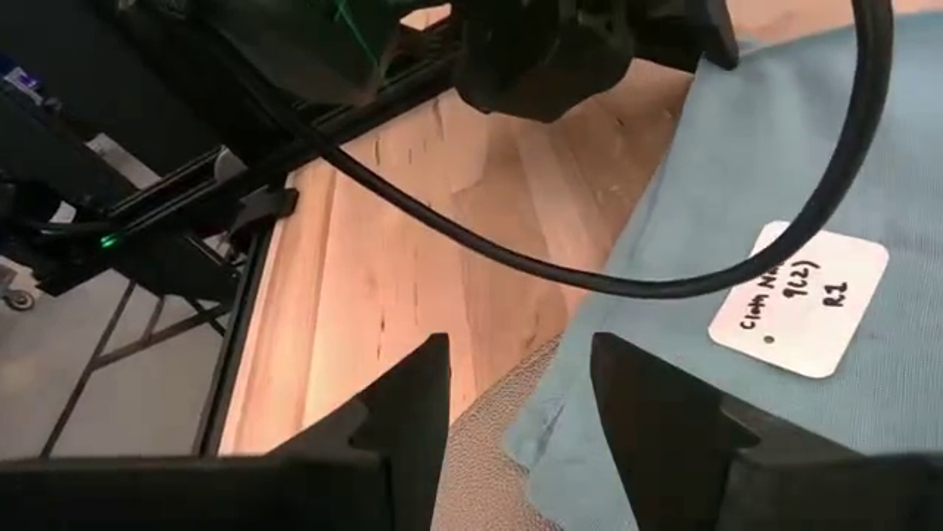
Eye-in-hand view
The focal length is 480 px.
**How far is the cloth at x=738, y=176 from my fingertips (m)?**
~0.139 meters.

